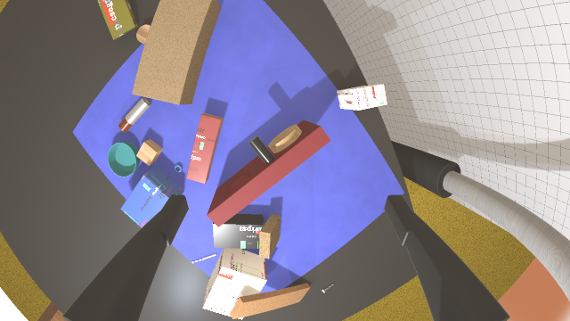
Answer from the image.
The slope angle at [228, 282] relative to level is 0°.
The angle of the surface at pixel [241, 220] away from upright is 2°.
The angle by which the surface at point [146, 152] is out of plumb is 90°.
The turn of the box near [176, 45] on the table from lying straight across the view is 74°.
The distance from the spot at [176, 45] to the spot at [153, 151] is 0.18 m.
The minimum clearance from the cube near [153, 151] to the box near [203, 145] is 0.06 m.
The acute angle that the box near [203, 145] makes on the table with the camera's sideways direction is 72°.
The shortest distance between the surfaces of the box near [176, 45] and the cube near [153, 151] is 0.08 m.
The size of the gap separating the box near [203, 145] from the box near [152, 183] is 0.04 m.
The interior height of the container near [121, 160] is 0.02 m.
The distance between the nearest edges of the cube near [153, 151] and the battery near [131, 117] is 0.04 m.
